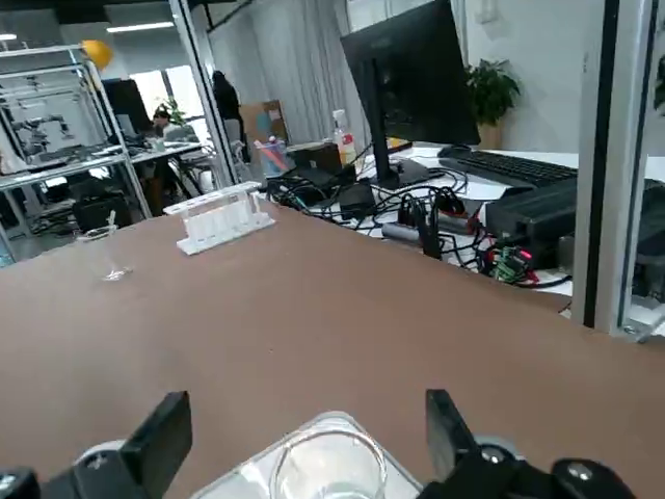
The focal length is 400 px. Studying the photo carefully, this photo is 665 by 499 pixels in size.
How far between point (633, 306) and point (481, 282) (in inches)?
6.63

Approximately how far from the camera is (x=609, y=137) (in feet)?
1.09

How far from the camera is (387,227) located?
761mm

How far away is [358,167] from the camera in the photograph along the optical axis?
1330 mm

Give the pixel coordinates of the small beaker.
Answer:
(327, 469)

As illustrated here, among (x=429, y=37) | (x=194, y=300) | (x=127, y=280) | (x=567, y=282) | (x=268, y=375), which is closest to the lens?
(x=268, y=375)

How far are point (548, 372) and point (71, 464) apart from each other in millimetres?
460

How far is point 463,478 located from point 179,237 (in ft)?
3.35

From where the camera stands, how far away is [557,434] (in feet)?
1.03

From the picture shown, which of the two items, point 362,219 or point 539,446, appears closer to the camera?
point 539,446

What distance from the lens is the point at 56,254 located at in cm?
108.9

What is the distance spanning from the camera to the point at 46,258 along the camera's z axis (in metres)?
1.06

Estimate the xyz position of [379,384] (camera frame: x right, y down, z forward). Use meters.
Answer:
(0.046, 0.134, 0.404)

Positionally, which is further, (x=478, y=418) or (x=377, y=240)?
(x=377, y=240)

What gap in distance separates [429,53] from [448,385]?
2.560 feet

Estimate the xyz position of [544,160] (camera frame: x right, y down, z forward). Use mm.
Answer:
(554, -238, 1050)

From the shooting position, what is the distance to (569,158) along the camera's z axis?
3.373 ft

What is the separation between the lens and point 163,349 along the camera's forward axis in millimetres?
539
